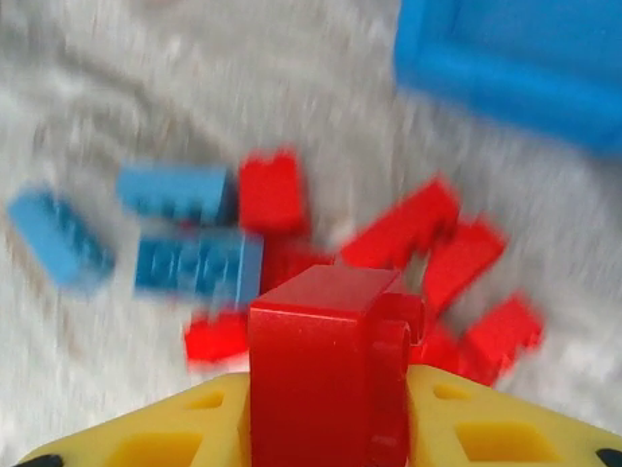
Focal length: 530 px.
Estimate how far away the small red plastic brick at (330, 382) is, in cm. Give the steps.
True span ≈ 2.5 cm
Opposite edges: (250, 374), (407, 391)
Span in the image = √((407 - 250)² + (391 - 374)²) = 158 px
Distance from the camera = focal length × true span / span in the image = 530 × 2.5 / 158 = 8.4 cm
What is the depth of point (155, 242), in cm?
26.9
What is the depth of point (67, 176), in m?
0.336
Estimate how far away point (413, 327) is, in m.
0.094
